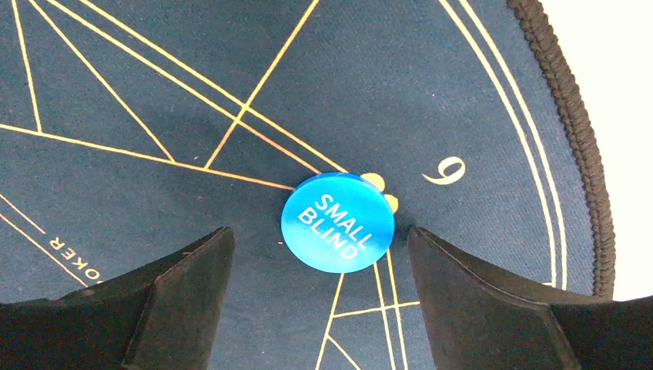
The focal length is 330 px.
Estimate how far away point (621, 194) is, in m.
0.137
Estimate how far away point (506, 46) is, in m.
0.115
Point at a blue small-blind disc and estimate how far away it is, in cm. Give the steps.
Pixel: (336, 215)
Edge pixels: (281, 222), (393, 222)
Size in pixels = 393 - 281 = 112 px
Real size ≈ 4.9 cm
Depth = focal length · real size / size in pixels = 330 · 4.9 / 112 = 14.4 cm
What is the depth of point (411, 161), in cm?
13.6
